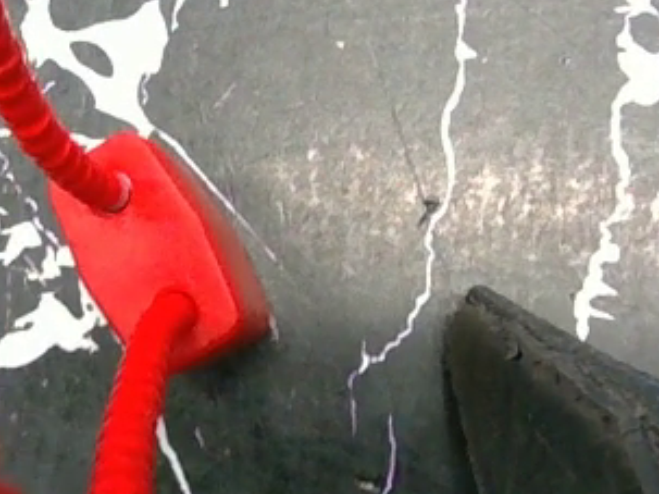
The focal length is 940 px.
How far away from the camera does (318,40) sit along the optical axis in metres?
0.163

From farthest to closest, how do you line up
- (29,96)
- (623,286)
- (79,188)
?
(623,286), (79,188), (29,96)

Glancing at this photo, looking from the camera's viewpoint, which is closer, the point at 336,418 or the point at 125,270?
the point at 125,270

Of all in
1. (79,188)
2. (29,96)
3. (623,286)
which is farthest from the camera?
(623,286)

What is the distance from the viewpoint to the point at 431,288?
0.158m

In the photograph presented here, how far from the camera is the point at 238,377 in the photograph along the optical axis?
0.159 m

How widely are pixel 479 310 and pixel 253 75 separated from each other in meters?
0.056

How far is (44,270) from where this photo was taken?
0.162 metres

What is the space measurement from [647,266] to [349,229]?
0.155 feet

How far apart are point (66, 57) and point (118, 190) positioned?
5.1 centimetres

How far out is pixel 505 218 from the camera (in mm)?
159

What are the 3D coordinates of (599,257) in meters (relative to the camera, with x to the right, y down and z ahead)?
(0.042, 0.001, 0.158)

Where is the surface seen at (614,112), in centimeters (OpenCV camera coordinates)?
(4.6, -2.2, 15.9)

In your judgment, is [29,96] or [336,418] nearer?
[29,96]

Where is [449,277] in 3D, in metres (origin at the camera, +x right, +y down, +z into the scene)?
(0.019, 0.005, 0.158)

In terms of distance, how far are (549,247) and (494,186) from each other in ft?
0.043

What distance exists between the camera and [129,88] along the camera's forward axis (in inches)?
6.44

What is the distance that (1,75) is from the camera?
9.1 cm

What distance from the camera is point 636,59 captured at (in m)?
0.160

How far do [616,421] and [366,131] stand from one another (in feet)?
0.250

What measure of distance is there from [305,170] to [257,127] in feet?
0.037

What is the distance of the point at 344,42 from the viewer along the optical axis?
0.162 m

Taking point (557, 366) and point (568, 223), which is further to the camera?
point (568, 223)
